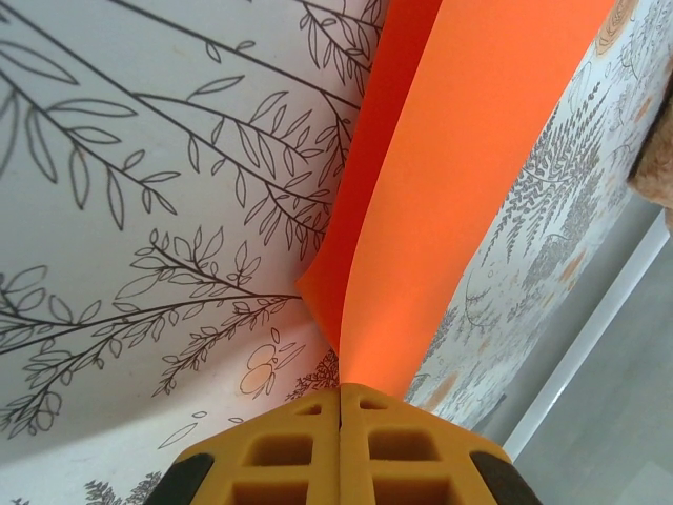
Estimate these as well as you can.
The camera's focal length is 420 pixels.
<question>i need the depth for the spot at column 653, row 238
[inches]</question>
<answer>22.1 inches</answer>
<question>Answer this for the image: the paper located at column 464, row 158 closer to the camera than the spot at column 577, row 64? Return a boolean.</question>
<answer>true</answer>
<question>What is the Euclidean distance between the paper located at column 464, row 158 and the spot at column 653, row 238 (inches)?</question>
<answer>23.5 inches</answer>
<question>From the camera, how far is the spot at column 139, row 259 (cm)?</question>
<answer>6.5 centimetres</answer>
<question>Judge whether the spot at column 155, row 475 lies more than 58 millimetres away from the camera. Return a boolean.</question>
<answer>true</answer>
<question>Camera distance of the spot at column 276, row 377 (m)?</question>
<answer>0.115 metres</answer>
